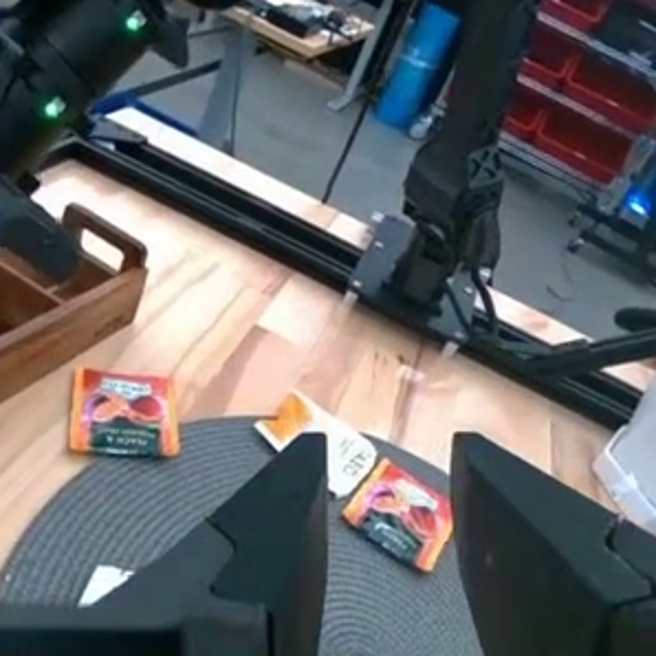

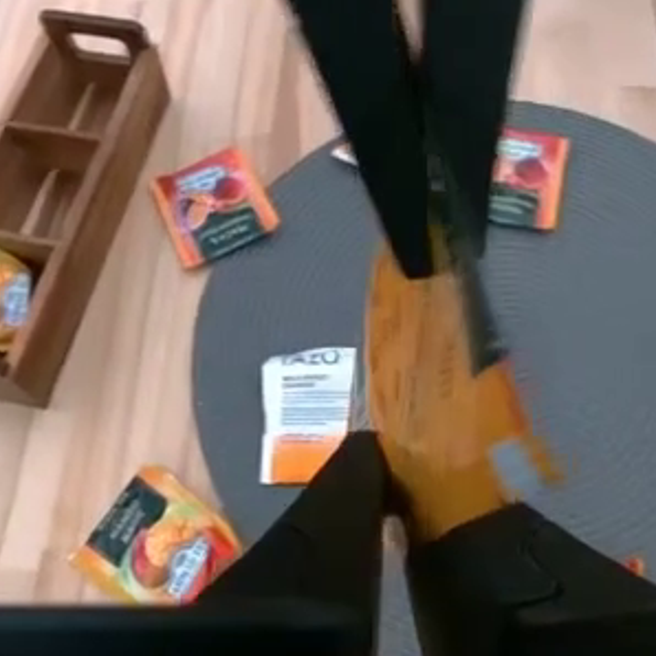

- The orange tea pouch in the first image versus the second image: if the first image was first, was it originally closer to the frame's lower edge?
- yes
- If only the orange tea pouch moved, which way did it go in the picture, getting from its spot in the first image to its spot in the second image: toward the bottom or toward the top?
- toward the top
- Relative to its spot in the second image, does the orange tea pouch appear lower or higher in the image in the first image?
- lower
